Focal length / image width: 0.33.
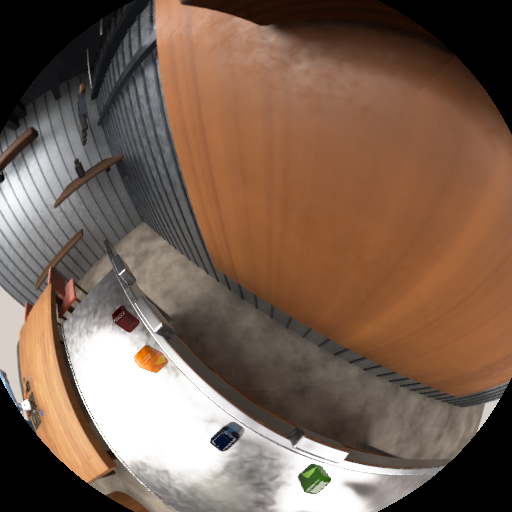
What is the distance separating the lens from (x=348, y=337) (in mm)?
727

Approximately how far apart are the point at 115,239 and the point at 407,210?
374.5cm

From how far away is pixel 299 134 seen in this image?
305 millimetres

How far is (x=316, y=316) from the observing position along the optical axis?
78.9 centimetres

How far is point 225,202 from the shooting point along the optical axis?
0.647 meters

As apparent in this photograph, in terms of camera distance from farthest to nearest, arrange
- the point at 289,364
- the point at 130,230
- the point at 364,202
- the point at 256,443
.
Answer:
the point at 130,230 → the point at 289,364 → the point at 256,443 → the point at 364,202

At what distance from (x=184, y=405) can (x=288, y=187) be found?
880 mm

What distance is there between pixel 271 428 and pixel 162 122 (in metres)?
1.432

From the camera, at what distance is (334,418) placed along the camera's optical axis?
0.889 meters

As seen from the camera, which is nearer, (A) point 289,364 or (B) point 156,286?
(A) point 289,364

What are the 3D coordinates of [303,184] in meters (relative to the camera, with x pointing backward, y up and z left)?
(-0.393, 0.180, -0.120)

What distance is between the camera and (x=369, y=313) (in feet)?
1.719

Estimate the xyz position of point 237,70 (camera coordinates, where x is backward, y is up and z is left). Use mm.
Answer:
(-239, 459, 46)

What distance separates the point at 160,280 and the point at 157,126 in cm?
178.0

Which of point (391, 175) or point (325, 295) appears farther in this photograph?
point (325, 295)

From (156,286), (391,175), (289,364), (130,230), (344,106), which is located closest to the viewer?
(344,106)

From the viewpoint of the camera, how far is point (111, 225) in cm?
230.1

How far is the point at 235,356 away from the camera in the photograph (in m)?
1.371

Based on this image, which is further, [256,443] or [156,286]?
[156,286]

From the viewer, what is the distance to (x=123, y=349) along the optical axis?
1.959 feet

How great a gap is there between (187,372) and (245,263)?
1.965 ft

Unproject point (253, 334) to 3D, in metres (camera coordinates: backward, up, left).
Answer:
(-1.508, -0.747, 0.024)

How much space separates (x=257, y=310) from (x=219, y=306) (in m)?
0.402
